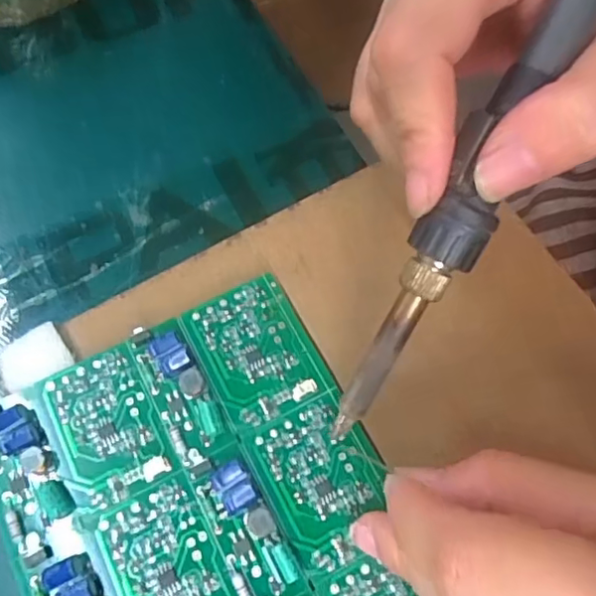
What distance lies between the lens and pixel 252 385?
18.5 centimetres

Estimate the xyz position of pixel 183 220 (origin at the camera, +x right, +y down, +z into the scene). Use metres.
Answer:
(-0.045, -0.030, 0.219)

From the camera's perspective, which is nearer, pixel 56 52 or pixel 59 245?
pixel 59 245

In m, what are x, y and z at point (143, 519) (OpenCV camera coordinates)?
(-0.046, 0.065, 0.168)

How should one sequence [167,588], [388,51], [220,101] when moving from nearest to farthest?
[388,51] → [167,588] → [220,101]

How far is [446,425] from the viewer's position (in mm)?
197

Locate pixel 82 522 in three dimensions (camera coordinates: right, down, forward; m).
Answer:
(-0.063, 0.066, 0.167)

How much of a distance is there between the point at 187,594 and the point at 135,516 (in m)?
0.026

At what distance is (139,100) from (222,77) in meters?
0.037

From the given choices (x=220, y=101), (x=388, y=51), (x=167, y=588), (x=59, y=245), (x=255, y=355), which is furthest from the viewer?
(x=220, y=101)

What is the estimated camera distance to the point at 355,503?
0.575ft

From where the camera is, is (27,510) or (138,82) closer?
(27,510)

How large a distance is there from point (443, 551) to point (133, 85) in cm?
21.4

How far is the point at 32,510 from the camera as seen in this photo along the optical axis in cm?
16.6

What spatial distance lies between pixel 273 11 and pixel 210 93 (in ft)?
1.981

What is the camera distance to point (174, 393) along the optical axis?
0.597 feet

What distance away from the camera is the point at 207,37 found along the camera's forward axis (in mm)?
253

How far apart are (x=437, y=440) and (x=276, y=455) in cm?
5.5

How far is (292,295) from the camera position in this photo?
0.687 feet

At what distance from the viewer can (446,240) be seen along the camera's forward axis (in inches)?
6.05

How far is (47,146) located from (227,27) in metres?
0.098

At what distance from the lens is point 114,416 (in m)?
0.178
